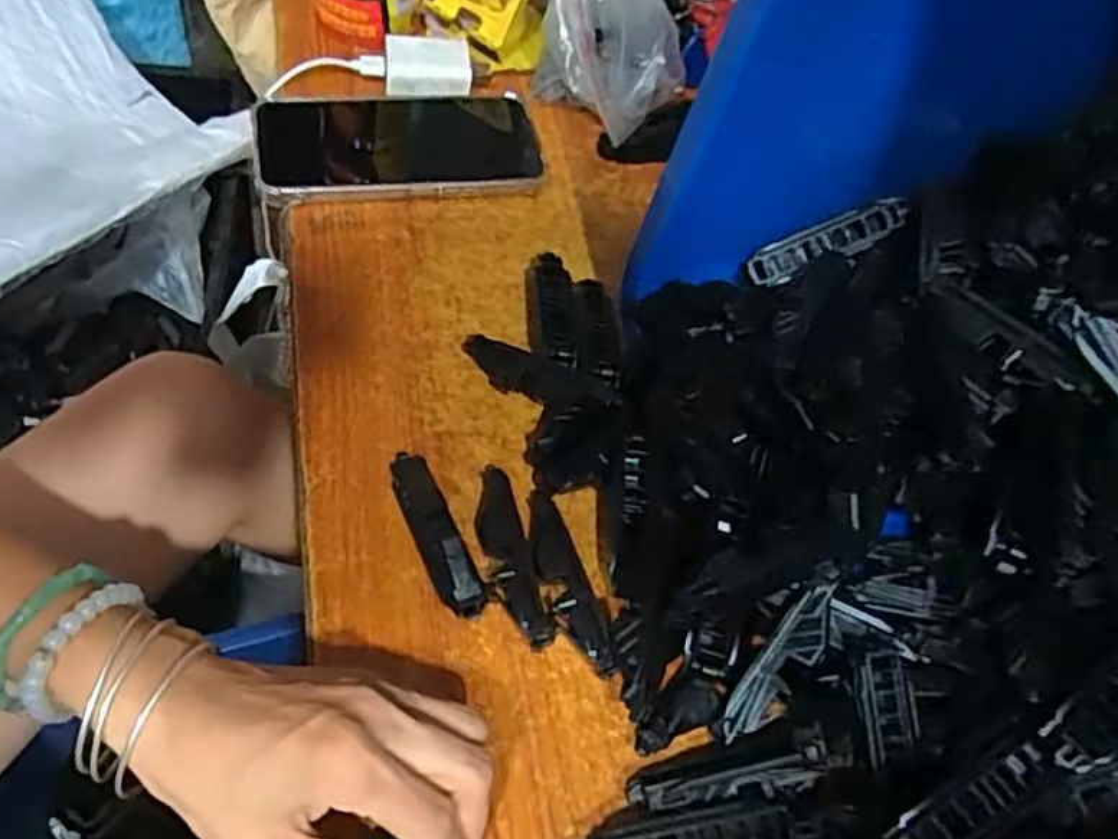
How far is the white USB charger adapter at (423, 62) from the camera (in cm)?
52.8
